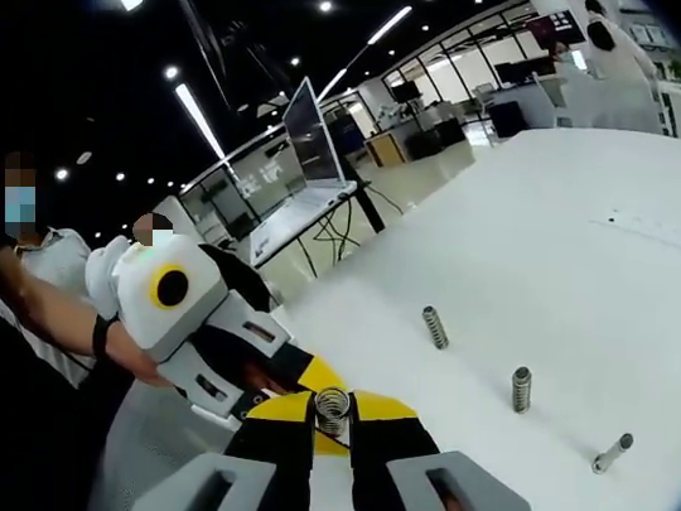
In this image, the depth of the point at (434, 413) is roughly 21.3 centimetres.
distance from the point at (447, 173) to the spring at (329, 404) is roughly 356.3 centimetres
Along the camera's viewing axis, the spring at (329, 404) is 10.5 centimetres out.
The image puts the point at (487, 294) at a depth of 30.5 centimetres.
From the camera, the point at (252, 202) is more distant than the point at (308, 91) by 512.3 centimetres.
The point at (387, 86) lies at roughly 525.1 centimetres from the camera.
A string stretched from the point at (434, 413) to the point at (252, 202) would measure 588.0 centimetres.
From the viewpoint of this photo, the point at (317, 409) is 10.1 centimetres away.
